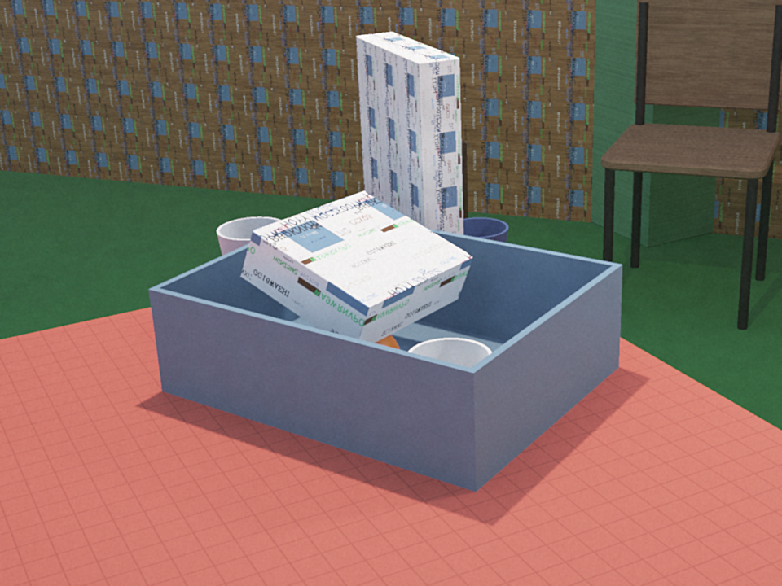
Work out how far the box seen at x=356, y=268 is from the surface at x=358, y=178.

about 3.29 m

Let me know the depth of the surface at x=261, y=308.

about 1.41 m

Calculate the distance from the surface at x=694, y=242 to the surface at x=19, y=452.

about 3.10 m

